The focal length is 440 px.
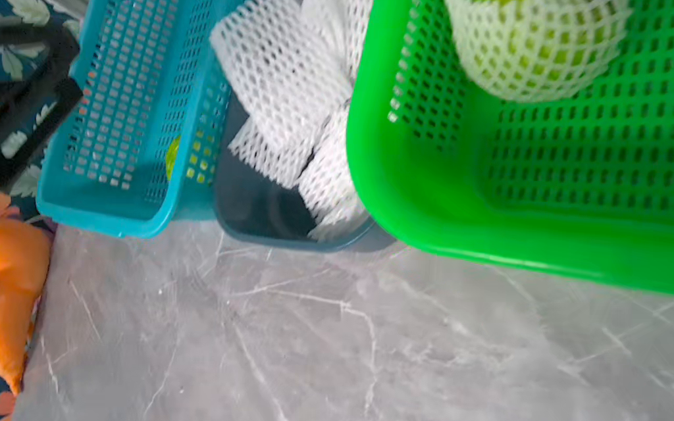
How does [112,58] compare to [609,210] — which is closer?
[609,210]

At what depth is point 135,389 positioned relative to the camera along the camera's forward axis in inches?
17.50

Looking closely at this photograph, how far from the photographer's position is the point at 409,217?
0.728 feet

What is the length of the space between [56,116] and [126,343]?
1.074ft

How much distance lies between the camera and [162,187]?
498 mm

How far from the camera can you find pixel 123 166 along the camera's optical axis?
514 mm

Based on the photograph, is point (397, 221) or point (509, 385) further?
point (509, 385)

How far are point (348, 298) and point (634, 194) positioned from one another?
179mm

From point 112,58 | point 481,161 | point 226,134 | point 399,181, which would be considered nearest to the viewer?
point 399,181

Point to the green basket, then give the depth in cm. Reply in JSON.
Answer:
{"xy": [646, 261], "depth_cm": 17.1}

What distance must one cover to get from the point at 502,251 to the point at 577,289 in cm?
9.9

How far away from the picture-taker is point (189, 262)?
0.45 metres

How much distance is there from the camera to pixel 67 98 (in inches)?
8.73

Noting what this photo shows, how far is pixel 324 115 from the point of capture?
0.33 metres

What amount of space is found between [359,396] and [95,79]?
1.431 feet

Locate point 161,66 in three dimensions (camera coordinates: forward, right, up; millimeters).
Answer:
(550, -228, 174)

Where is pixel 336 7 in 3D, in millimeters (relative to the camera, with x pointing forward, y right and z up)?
(315, -3, 131)

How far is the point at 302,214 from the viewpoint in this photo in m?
0.37
